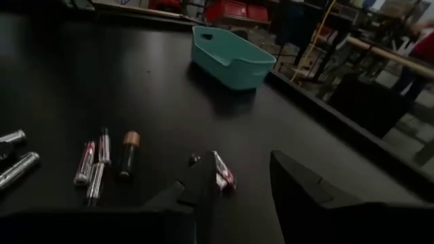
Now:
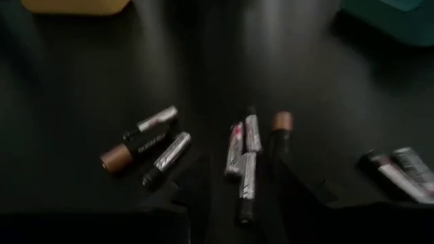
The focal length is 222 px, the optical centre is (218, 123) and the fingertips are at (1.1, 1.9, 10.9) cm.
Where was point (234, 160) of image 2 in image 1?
[84, 170]
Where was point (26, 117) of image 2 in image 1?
out of view
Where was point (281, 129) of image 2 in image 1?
[129, 144]
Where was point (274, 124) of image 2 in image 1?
[123, 139]
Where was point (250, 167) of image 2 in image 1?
[98, 174]
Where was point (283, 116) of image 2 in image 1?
[131, 134]
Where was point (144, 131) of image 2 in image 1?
out of view
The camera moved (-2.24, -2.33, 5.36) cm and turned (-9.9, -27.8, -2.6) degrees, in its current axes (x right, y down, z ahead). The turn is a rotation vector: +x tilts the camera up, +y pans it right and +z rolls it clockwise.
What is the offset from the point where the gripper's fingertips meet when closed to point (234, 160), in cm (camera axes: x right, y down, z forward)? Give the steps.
Same point in image 1: (84, 170)
Lens distortion: small
Without the rotation = (84, 170) rotated by (9.9, 27.8, 2.6) degrees = (206, 124)
Shift in y = 124 − 160 = -36 px
Pixels from centre = 124 − 123 = 1 px
Depth = (focal length × move down − pixels from centre × move ahead) ÷ shift = (222 × (-2.33) − 1 × 5.36) ÷ (-36) = (-517.26 − 5.36) ÷ (-36) = -522.62 ÷ (-36) = 14.5 cm
Right of the camera = (x − centre x) × depth ÷ focal length = (234 − 218) × 14.5 ÷ 222 = 1.0 cm
Down from the camera = (y − centre y) × depth ÷ focal length = (160 − 123) × 14.5 ÷ 222 = 2.4 cm
Offset = (right, down, depth) − fingertips = (1.0, 2.4, 14.5) − (1.1, 1.9, 10.9) = (-0.1, 0.5, 3.6) cm
Would the fingertips close on that exact spot? no
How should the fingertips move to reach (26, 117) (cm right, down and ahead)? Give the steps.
Same point in image 1: out of view, so can't triangulate
Estimated depth ≈ 18.1 cm
Right of the camera ≈ -15.9 cm
Down from the camera ≈ -0.5 cm
Offset = (right, down, depth) − fingertips = (-15.9, -0.5, 18.1) − (1.1, 1.9, 10.9) = (-17.0, -2.4, 7.2) cm
Would the fingertips close on that exact spot? no
